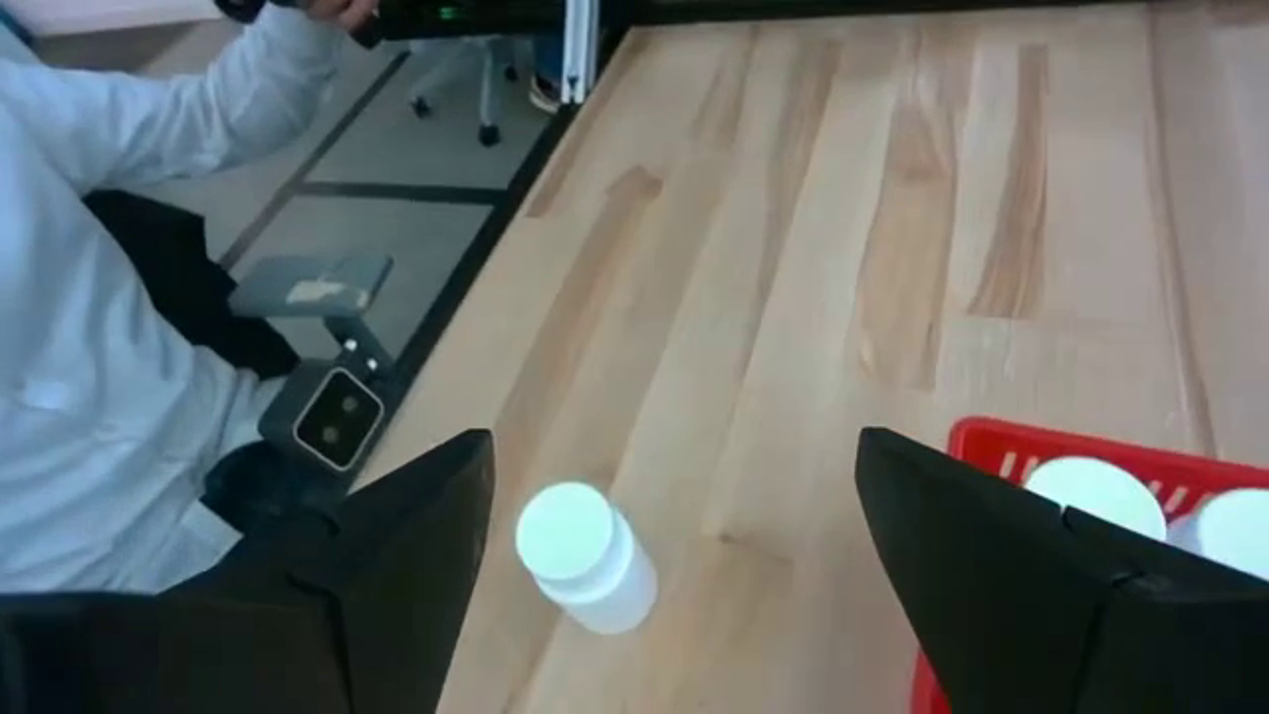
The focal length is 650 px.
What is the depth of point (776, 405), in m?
0.313
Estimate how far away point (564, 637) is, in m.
0.271
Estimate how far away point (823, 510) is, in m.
0.277
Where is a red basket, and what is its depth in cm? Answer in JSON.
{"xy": [1006, 447], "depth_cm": 22.2}
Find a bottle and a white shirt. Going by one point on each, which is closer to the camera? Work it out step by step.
Bottle: pixel (583, 556), depth ≈ 21.8 cm
White shirt: pixel (129, 407), depth ≈ 60.8 cm
Depths: 21.8 < 60.8
Answer: bottle
